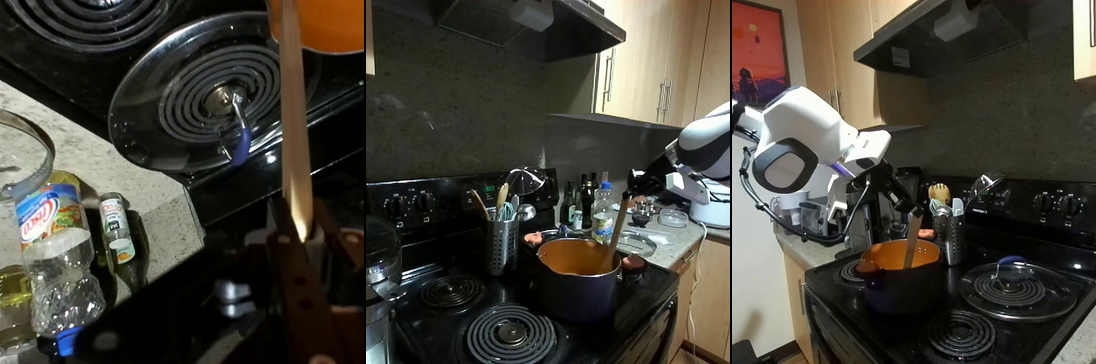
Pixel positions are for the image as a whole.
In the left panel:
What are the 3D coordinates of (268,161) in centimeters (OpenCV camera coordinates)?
(15.4, -3.6, 66.1)

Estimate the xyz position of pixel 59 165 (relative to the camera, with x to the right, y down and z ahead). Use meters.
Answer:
(-0.195, -0.027, 0.637)

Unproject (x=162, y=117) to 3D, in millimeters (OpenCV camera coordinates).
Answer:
(-25, -86, 512)

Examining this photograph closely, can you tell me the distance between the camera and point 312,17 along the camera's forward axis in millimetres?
311

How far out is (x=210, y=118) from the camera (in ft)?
1.775

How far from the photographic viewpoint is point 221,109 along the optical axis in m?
0.528

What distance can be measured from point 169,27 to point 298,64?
267mm

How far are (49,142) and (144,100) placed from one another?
18.1 cm

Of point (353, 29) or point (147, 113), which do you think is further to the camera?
point (147, 113)

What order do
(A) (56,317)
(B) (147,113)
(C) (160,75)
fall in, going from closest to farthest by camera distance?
(C) (160,75)
(B) (147,113)
(A) (56,317)

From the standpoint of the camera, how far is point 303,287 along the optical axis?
0.302 ft

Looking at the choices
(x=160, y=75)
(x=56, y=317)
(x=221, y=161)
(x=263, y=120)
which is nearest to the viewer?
(x=160, y=75)

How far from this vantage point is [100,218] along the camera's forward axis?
75.3 centimetres

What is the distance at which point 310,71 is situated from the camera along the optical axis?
0.520 metres

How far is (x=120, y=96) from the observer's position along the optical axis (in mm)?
452

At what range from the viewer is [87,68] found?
0.421m

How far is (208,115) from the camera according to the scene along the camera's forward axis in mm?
537

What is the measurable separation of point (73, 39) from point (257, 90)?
0.828ft

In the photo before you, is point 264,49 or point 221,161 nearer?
point 264,49

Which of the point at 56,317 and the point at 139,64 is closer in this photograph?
the point at 139,64

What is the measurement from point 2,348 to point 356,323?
0.948m

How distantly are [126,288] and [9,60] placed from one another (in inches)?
22.08

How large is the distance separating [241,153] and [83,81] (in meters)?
0.203
